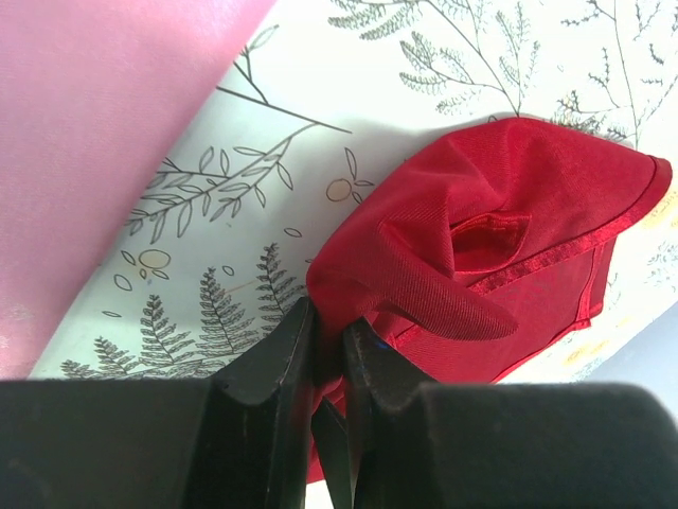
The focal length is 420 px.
**Is the larger pink cloth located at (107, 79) positioned less than 0.17 m from the arm's fingertips? (Y/N)**
Y

**Does the deep red napkin located at (474, 257) lie closer than 0.09 m to the tips of the claw? (Y/N)**
Y

